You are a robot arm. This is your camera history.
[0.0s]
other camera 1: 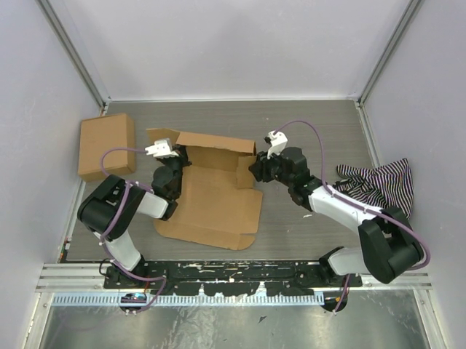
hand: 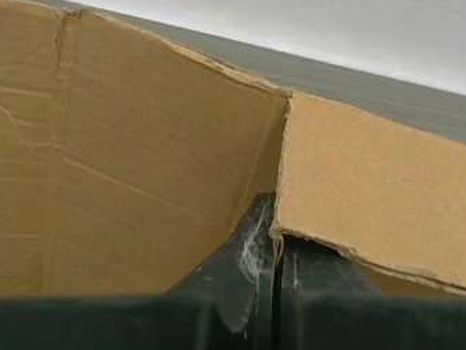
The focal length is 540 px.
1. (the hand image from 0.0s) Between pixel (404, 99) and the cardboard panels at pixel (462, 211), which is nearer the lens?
cardboard panels at pixel (462, 211)
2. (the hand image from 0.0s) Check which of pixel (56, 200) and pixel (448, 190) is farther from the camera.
pixel (56, 200)
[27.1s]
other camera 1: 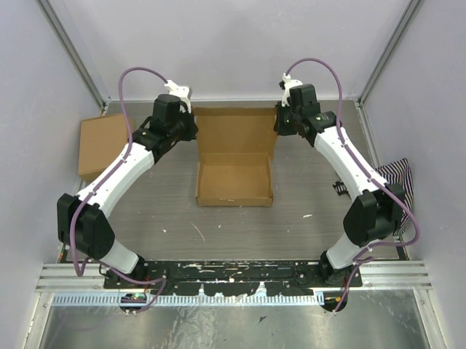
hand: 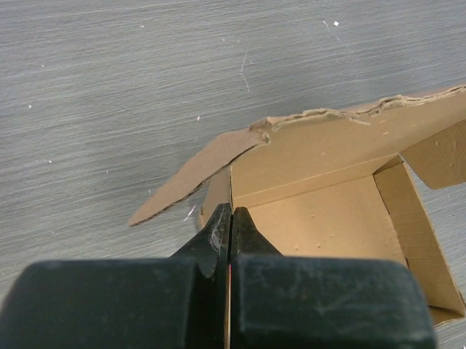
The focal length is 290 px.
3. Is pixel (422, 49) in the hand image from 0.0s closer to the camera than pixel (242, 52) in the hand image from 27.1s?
No.
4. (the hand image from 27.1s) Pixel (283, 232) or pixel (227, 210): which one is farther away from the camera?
pixel (283, 232)
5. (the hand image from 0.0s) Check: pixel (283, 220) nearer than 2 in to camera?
No.
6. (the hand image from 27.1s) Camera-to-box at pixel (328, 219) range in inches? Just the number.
15
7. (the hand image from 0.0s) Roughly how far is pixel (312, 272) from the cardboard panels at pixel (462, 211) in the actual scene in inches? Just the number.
2
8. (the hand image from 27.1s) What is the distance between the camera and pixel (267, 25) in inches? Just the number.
16
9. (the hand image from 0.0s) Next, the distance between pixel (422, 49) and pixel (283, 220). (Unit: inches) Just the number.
18
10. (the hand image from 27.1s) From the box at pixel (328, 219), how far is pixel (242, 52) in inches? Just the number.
10
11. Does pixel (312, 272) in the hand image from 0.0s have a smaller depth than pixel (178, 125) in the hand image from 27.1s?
Yes.
